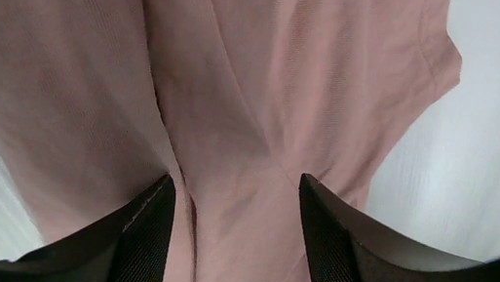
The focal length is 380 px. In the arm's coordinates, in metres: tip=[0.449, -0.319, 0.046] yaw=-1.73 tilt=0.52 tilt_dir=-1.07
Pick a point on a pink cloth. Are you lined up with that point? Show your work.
Pink cloth: pixel (233, 45)
Where the gripper would land: (229, 171)
Offset right in the picture ≈ 0.003 m
Offset up in the picture ≈ 0.051 m
Picture right, in the arm's axes = (cos(yaw), sin(yaw)) = (cos(-1.73), sin(-1.73)) = (-0.159, -0.987)
Picture up, in the arm's axes = (-sin(yaw), cos(yaw)) = (0.987, -0.159)
Move = offset right * picture right + offset up * picture up = 0.003 * (-0.159, -0.987) + 0.051 * (0.987, -0.159) = (0.050, -0.011) m
New position = tip + move = (0.449, -0.319) + (0.050, -0.011) = (0.499, -0.330) m
Distance to move = sqrt(0.050^2 + (-0.011)^2) = 0.051 m
Lined up (within 0.02 m)? 0.051 >= 0.02, so no
